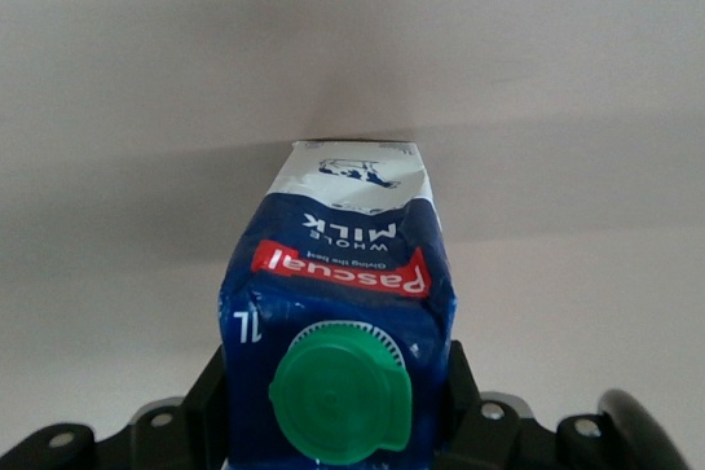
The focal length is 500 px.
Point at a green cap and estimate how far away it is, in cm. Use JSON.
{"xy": [339, 390], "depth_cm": 12.8}
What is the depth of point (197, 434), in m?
0.12
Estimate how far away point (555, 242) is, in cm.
33.2
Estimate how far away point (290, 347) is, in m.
0.13
